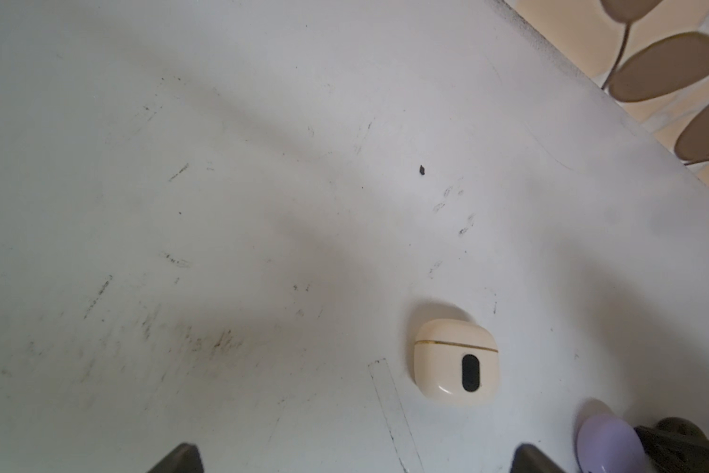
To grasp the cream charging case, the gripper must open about 5.1cm.
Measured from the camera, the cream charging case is 17.4cm away.
